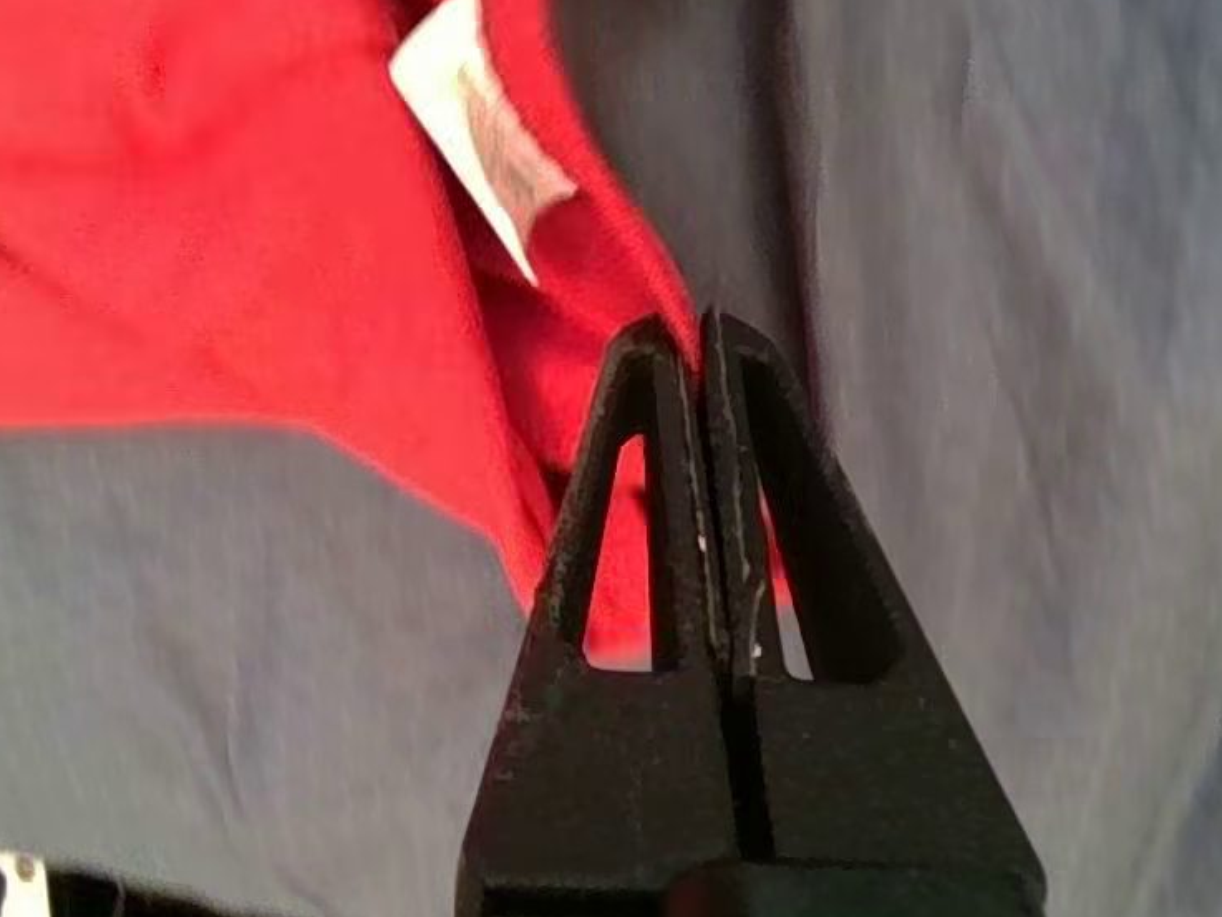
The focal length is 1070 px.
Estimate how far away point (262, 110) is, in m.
0.15
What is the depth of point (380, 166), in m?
0.14
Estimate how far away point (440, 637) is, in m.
0.19
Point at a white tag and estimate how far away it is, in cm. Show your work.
Position in the image: (446, 83)
Endpoints: (426, 16), (531, 229)
Apparent size = sqrt((531 - 426)**2 + (229 - 16)**2) = 237 px
Actual size ~ 3.0 cm
Depth = focal length * actual size / apparent size = 1070 * 3.0 / 237 = 13.5 cm
